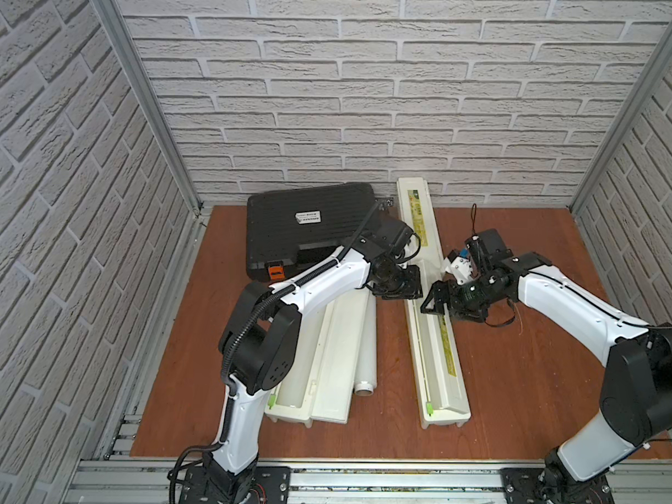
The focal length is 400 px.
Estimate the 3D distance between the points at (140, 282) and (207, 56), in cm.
56.3
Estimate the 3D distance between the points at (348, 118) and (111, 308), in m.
0.72
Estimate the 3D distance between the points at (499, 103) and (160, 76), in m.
0.83
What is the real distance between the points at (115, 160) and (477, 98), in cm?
85.8
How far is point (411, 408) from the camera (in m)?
0.86
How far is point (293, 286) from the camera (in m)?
0.55
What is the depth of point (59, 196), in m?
0.71
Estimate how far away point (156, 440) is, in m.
0.82
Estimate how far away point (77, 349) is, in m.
0.77
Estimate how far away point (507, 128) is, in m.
1.07
